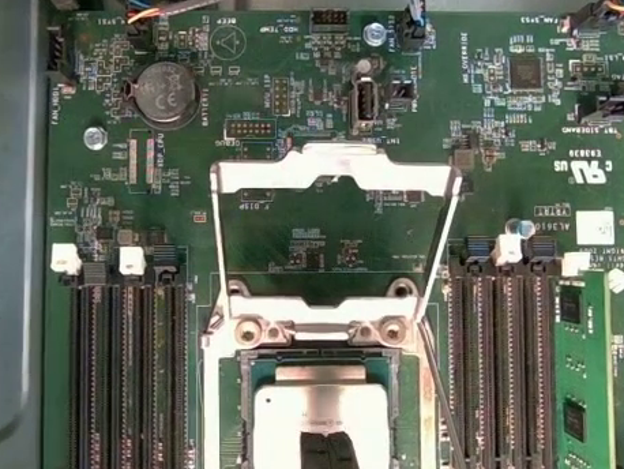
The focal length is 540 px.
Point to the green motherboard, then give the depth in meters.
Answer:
(270, 72), 0.181 meters

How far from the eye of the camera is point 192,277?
17.7 centimetres

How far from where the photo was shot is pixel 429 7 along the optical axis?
0.199 metres

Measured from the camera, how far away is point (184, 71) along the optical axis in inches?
6.84

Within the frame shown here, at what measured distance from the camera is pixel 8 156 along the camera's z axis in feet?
0.519

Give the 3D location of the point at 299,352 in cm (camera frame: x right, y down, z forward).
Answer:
(-0.4, 3.8, 17.3)

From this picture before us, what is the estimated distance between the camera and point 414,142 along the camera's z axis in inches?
7.18

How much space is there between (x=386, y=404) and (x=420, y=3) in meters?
0.124

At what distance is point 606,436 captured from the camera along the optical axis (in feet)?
0.491

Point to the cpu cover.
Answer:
(337, 176)

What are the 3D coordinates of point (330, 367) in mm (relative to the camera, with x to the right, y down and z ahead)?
(6, 42, 171)

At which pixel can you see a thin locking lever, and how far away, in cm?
(444,391), 17.7 cm

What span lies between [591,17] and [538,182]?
0.056m

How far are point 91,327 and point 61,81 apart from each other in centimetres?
8.2

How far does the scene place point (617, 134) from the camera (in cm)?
18.6

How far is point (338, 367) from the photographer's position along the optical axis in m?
0.172

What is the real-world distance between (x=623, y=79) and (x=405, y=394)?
13.1 centimetres
